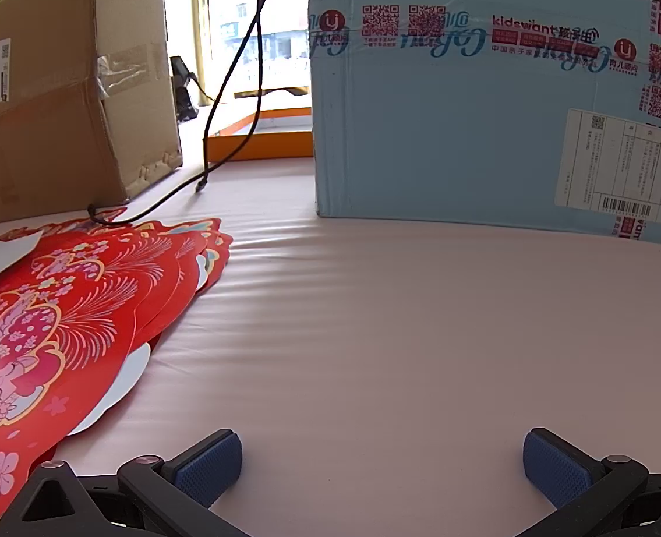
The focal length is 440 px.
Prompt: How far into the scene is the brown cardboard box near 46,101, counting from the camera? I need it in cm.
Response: 36.6

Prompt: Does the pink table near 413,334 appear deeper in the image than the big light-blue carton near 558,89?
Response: No.

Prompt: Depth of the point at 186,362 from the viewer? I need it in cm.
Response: 19.5

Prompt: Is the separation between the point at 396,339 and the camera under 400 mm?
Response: Yes.

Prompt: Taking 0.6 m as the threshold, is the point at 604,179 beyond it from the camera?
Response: No.

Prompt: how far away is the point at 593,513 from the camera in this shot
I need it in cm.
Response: 5.9

